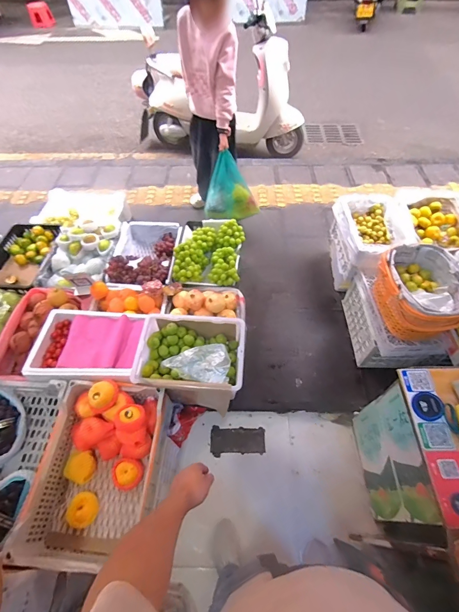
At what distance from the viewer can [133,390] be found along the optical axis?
1178 mm

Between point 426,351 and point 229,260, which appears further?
point 229,260

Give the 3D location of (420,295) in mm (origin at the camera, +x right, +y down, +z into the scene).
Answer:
(790, -44, 1281)

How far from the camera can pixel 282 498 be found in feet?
4.540

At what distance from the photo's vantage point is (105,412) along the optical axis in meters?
1.137

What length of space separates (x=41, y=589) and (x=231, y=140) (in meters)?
2.018

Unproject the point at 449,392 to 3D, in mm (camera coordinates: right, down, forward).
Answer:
(642, 253, 902)

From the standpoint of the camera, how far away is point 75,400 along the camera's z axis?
115.7cm

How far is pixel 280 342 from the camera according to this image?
165.9 centimetres

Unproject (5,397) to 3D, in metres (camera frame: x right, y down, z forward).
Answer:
(-0.860, 0.353, 1.190)

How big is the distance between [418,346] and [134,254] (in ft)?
5.156

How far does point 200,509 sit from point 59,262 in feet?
4.786

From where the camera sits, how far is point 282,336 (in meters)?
1.676

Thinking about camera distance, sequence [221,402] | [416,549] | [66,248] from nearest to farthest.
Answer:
1. [416,549]
2. [221,402]
3. [66,248]

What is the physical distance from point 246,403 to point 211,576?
68.9 cm

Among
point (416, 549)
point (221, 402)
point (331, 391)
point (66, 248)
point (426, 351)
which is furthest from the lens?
point (66, 248)

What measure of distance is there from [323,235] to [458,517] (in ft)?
5.663

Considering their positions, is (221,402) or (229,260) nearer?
(221,402)

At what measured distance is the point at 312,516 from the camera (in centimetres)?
133.1

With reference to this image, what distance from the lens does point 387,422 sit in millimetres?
1127

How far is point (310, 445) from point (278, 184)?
6.590 feet

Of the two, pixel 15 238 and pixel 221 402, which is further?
pixel 15 238

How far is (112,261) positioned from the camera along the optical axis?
1.630 m
